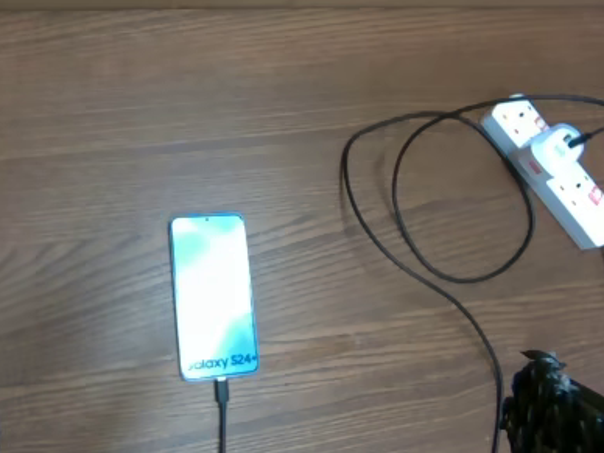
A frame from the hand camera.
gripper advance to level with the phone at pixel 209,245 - 37 cm.
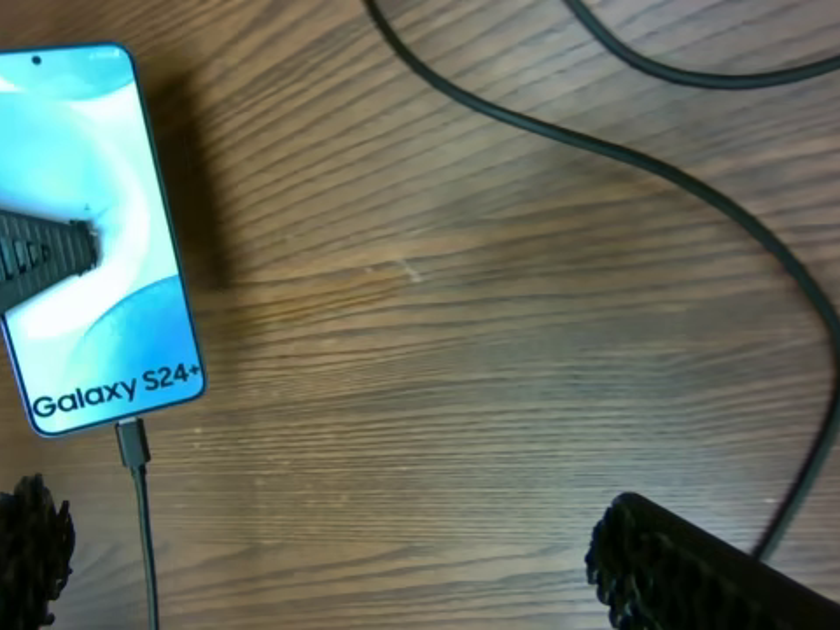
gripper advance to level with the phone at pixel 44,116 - 17 cm.
